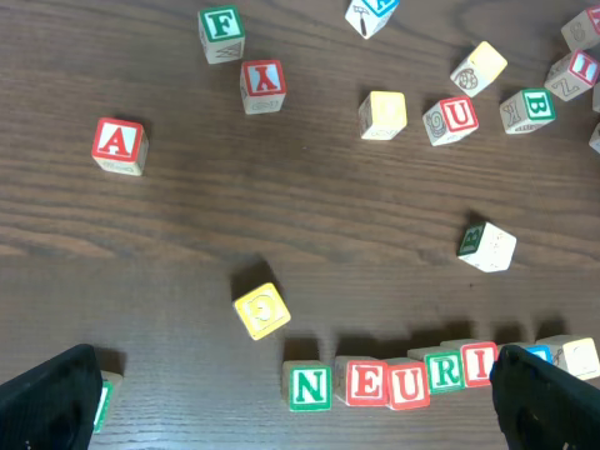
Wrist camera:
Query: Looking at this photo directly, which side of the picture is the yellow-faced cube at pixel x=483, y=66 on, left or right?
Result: right
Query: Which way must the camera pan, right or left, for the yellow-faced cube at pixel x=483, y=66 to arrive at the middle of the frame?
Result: right
